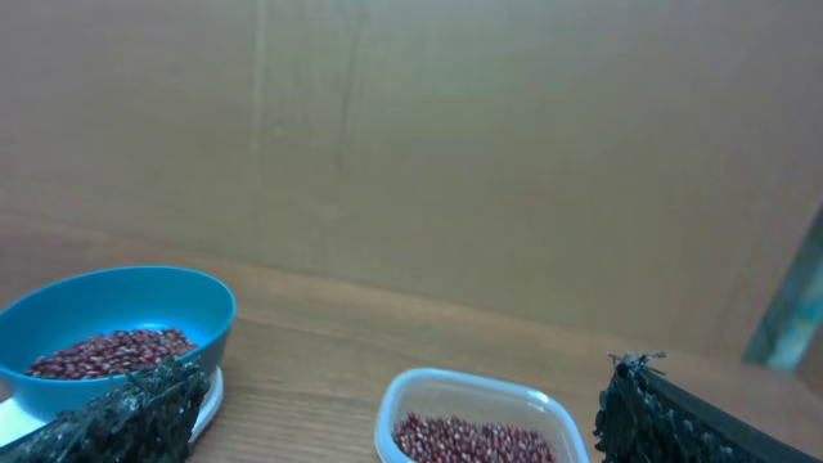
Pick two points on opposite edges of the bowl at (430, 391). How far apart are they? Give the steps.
Actual span ≈ 16.1 cm
Edges: (378, 415), (569, 415)
Span in the image = 569 - 378 = 191 px
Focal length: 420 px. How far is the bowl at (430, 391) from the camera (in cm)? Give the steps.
Distance from the camera = focal length · actual span / span in the image = 420 · 16.1 / 191 = 35.4 cm
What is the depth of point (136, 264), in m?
0.621
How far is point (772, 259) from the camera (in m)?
0.585
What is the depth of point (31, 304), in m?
0.340
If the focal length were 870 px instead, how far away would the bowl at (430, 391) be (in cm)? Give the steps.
Distance from the camera = focal length · actual span / span in the image = 870 · 16.1 / 191 = 73.3 cm
